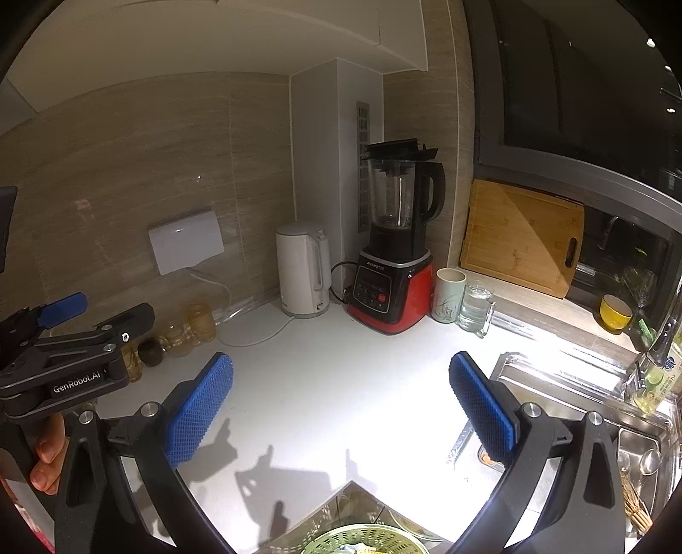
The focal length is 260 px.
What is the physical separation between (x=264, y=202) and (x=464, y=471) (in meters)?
0.824

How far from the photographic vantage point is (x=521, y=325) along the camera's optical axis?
61.7cm

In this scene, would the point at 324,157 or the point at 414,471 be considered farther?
the point at 324,157

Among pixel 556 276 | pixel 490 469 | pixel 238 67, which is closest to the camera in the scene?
pixel 490 469

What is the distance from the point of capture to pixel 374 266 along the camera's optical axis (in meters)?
0.661

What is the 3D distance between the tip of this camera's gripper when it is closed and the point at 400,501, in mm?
362

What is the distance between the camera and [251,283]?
79.8cm

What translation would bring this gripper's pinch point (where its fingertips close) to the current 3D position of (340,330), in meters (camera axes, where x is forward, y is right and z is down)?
(0.572, 0.000, 0.098)

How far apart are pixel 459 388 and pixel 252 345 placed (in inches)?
24.83

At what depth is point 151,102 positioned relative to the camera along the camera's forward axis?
39.3 centimetres

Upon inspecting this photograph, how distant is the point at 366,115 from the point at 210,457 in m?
0.903

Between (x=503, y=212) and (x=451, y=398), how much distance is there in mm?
569

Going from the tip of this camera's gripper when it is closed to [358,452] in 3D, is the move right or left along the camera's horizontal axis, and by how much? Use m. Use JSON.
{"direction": "right", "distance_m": 0.031}

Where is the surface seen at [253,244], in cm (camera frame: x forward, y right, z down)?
(75.9, -26.0, -11.0)

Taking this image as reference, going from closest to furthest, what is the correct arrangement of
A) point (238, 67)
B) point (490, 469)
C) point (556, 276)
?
point (490, 469) → point (238, 67) → point (556, 276)

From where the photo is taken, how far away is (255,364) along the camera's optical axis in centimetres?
58.8

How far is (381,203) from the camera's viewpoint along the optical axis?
619 millimetres

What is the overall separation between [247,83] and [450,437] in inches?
38.30

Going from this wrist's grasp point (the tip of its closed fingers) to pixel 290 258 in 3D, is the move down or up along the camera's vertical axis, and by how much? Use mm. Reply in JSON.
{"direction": "up", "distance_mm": 95}

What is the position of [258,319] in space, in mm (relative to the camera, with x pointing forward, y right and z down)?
(751, -240, 115)

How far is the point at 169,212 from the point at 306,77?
533 millimetres

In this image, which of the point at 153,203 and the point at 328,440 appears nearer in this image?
the point at 328,440

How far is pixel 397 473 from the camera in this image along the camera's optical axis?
1.127 ft

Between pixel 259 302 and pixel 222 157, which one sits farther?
pixel 259 302

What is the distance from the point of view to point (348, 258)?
783mm

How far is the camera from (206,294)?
68.6 cm

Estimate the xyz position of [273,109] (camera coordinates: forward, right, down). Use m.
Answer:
(0.642, -0.195, -0.507)
